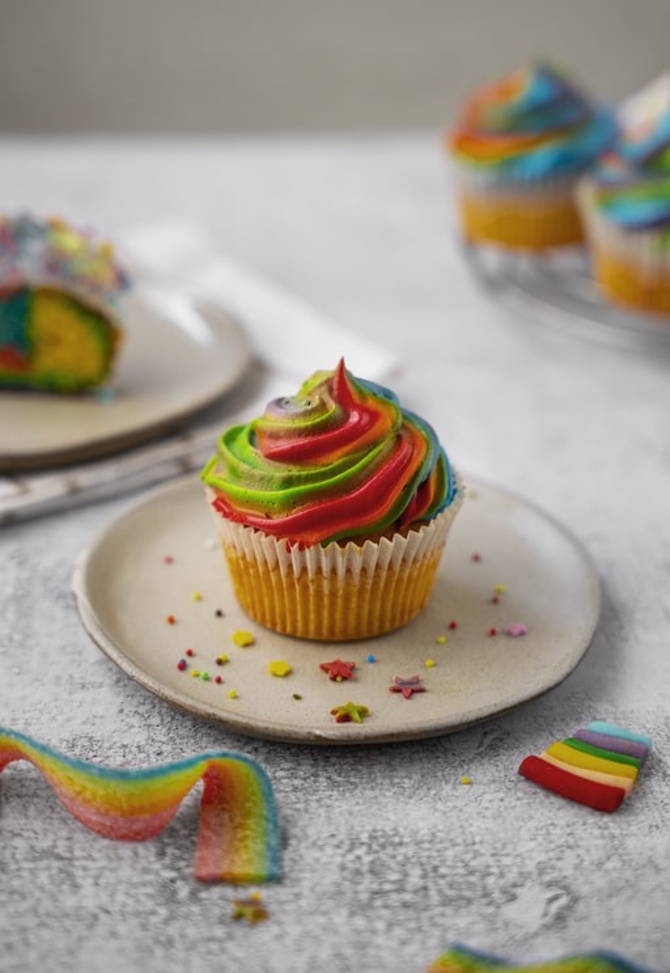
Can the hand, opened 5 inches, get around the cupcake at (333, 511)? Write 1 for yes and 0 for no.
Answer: 1
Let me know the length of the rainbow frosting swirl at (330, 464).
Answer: Around 2.7 inches long.
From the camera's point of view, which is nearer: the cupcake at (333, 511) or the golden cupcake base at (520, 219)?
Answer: The cupcake is nearer.
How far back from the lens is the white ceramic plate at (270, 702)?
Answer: 20.9 inches or so.
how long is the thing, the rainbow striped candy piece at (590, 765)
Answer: around 1.3 inches
